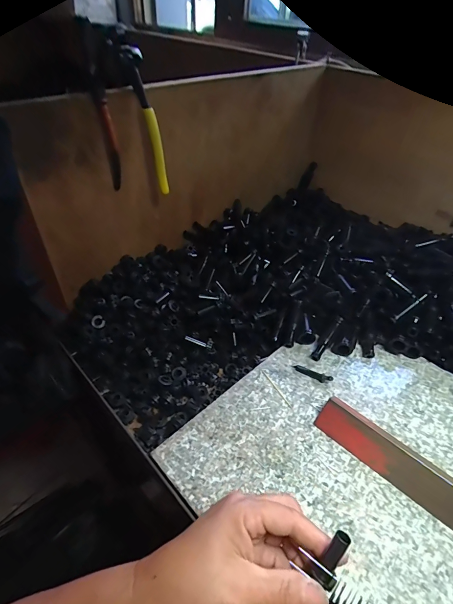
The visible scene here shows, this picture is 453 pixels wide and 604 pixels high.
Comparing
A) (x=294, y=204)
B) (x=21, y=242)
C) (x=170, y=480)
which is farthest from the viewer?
(x=294, y=204)

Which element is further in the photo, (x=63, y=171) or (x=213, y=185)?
(x=213, y=185)

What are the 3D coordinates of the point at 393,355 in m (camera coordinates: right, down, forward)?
(0.235, 0.076, 0.480)

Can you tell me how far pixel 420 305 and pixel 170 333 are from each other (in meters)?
0.345

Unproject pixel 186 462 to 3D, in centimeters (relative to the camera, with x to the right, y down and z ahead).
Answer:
(-4.2, 16.8, 35.5)

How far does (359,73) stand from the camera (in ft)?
2.081

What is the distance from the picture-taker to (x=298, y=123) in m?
0.673

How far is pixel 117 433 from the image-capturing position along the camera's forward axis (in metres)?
1.082

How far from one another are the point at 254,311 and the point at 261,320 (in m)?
0.019

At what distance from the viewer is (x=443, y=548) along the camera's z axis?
1.020ft

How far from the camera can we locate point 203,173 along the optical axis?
0.547m

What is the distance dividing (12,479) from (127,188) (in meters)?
1.134

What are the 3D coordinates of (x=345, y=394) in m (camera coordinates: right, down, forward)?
(0.150, 0.116, 0.427)

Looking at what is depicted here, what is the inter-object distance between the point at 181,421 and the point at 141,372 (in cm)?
8.5

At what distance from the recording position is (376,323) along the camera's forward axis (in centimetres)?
49.0

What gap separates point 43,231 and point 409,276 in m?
0.502

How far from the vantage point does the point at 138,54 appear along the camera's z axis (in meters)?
0.380

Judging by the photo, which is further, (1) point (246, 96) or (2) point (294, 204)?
(2) point (294, 204)

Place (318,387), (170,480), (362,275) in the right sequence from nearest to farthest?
(170,480) → (318,387) → (362,275)

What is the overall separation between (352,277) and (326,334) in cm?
11.2

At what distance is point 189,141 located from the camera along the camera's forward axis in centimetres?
48.7

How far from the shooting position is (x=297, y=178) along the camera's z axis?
770mm

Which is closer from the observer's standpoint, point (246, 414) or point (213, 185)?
point (246, 414)
